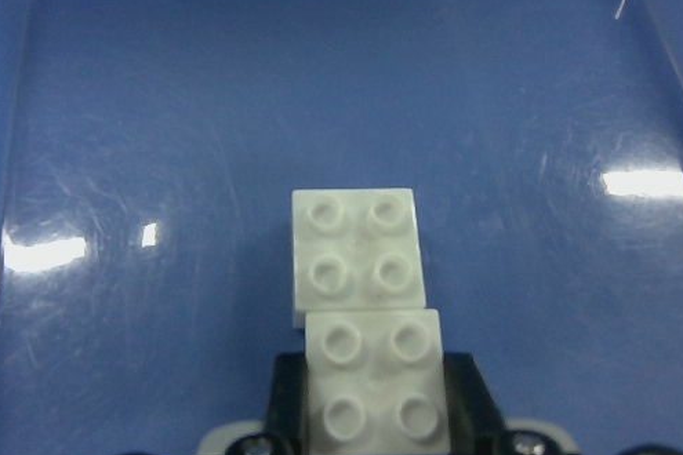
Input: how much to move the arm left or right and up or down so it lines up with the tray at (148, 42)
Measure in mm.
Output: Left 71 millimetres; up 93 millimetres
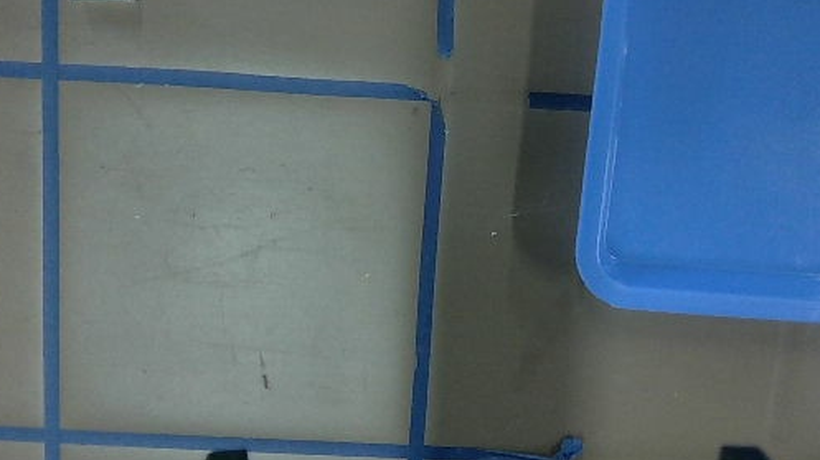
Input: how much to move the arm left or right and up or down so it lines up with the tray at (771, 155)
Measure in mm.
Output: Right 206 millimetres; up 40 millimetres
